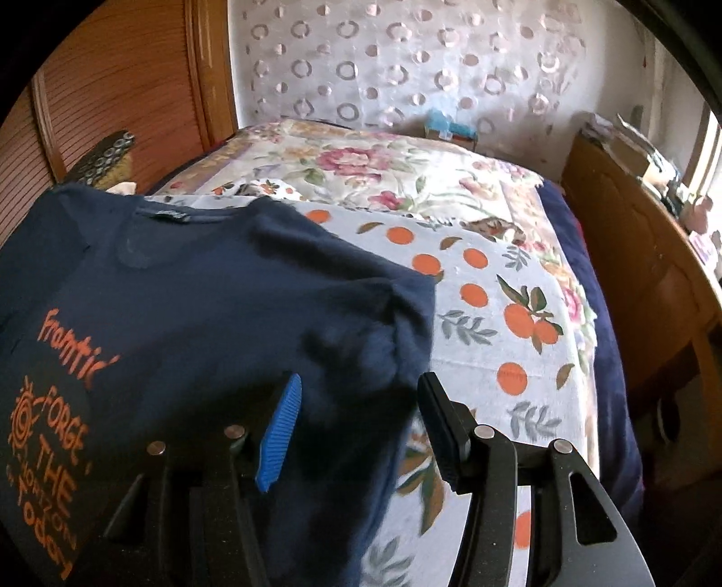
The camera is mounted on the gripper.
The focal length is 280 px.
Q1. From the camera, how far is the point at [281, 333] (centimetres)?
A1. About 15.1 cm.

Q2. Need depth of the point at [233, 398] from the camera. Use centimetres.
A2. About 12.8 cm.

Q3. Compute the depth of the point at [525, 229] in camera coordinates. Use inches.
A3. About 30.2 in.

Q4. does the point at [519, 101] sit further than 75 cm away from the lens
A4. Yes.

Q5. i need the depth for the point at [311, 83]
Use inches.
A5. About 58.1 in.

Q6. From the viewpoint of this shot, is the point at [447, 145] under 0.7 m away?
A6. No.

